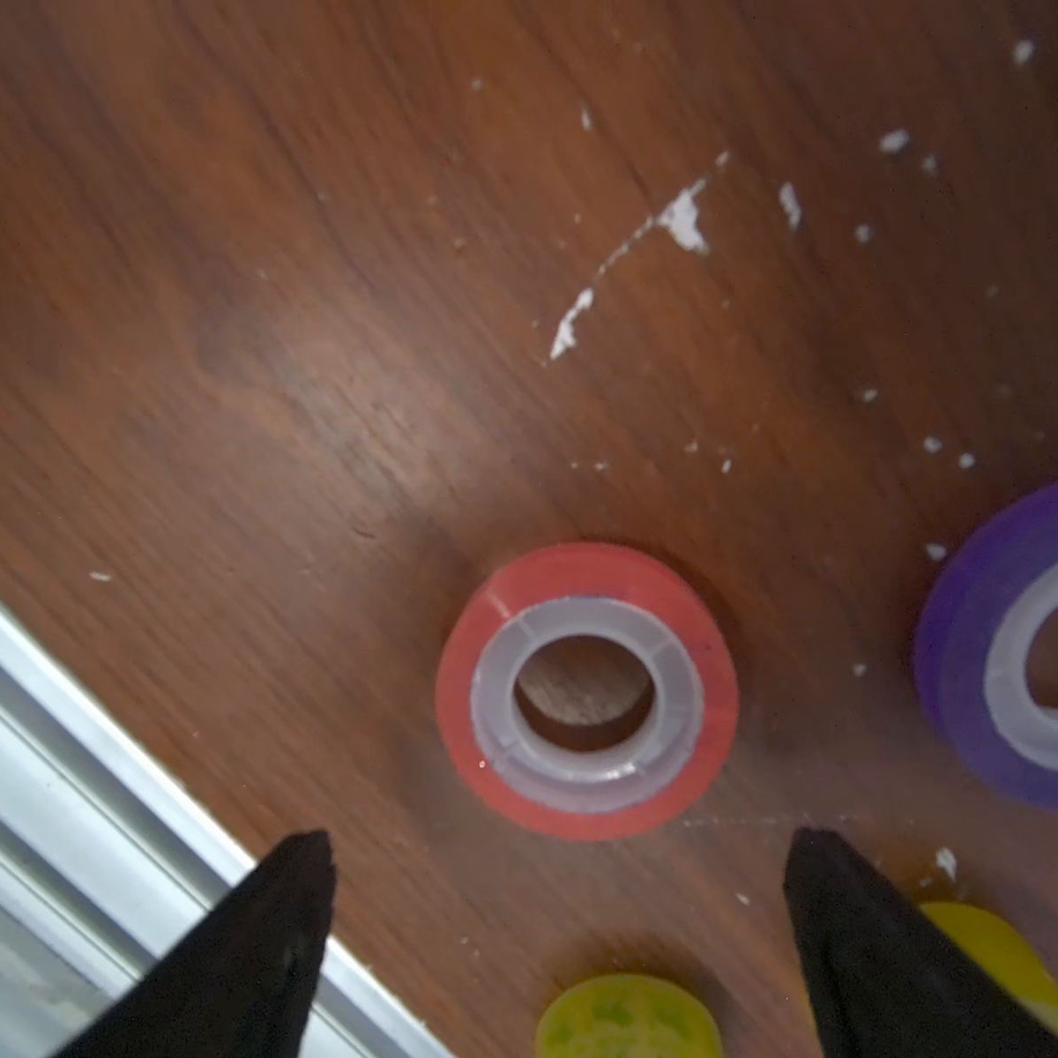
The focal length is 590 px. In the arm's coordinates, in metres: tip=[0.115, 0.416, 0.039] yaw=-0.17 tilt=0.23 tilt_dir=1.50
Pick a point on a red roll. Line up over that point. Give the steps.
Red roll: at (588, 687)
Spot straight below the gripper: (535, 806)
Gap right in the image ≈ 0.010 m
Gap up in the image ≈ 0.020 m
Image right, in the arm's axes = (cos(yaw), sin(yaw)) = (cos(-0.17), sin(-0.17)) = (0.986, -0.169)
Image up, in the arm's axes = (-sin(yaw), cos(yaw)) = (0.169, 0.986)
Move = gap right × image right + gap up × image up = 0.010 × (0.986, -0.169) + 0.020 × (0.169, 0.986) = (0.013, 0.018) m
Target = tip + move = (0.115, 0.416) + (0.013, 0.018) = (0.128, 0.434) m
Length of the move = √(0.013² + 0.018²) = 0.022 m
Already lined up (within 0.02 m)? 0.022 ≥ 0.02, so no
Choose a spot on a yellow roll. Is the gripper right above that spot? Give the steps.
Yellow roll: at (626, 1018)
Spot straight below the gripper: (535, 806)
Gap right in the image ≈ 0.018 m
Gap up in the image ≈ -0.049 m
Image right, in the arm's axes = (cos(yaw), sin(yaw)) = (cos(-0.17), sin(-0.17)) = (0.986, -0.169)
Image up, in the arm's axes = (-sin(yaw), cos(yaw)) = (0.169, 0.986)
Move = gap right × image right + gap up × image up = 0.018 × (0.986, -0.169) + (-0.049) × (0.169, 0.986) = (0.009, -0.051) m
Target = tip + move = (0.115, 0.416) + (0.009, -0.051) = (0.124, 0.365) m
Length of the move = √(0.009² + (-0.051)²) = 0.052 m
Lined up (within 0.02 m)? 0.052 ≥ 0.02, so no
